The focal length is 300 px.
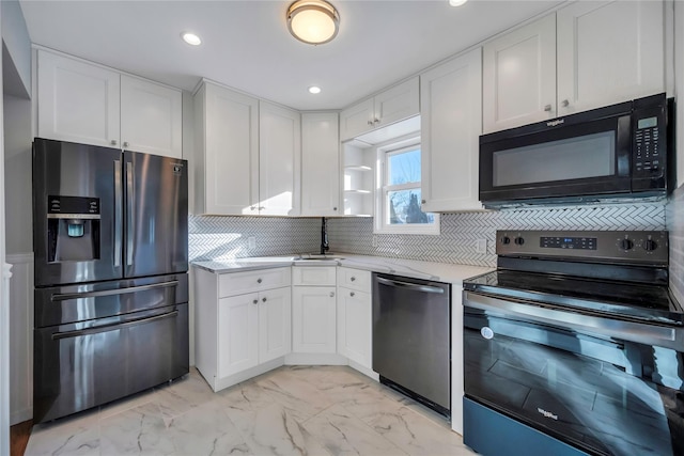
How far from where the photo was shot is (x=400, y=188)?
2.88m

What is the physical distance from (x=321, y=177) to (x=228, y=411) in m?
2.04

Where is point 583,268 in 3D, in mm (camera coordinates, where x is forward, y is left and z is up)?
(1644, -1326, -223)

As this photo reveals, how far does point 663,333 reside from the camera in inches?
41.4

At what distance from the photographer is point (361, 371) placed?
2447 mm

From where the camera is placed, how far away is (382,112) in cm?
250

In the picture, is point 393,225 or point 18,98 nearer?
point 18,98

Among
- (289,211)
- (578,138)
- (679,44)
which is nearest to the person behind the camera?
(679,44)

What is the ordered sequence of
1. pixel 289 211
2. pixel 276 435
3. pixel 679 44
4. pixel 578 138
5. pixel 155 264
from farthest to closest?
pixel 289 211 > pixel 155 264 > pixel 276 435 > pixel 578 138 > pixel 679 44

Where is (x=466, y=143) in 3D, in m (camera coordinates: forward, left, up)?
(1.94, -0.81, 0.55)

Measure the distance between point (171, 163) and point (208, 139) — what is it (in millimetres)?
337

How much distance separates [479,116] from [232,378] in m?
2.55

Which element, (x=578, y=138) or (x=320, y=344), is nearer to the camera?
(x=578, y=138)

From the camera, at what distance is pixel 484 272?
1.93 meters

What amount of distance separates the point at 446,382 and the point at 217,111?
2.54 meters

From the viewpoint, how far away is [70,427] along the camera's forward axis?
1.82 metres

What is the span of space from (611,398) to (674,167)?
97cm

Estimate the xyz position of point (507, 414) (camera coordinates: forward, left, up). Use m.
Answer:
(1.47, -0.81, -0.92)

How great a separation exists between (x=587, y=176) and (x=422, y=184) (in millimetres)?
973

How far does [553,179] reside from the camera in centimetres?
154

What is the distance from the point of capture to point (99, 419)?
1.90m

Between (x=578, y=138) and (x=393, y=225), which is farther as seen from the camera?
(x=393, y=225)

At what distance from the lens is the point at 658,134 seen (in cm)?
125
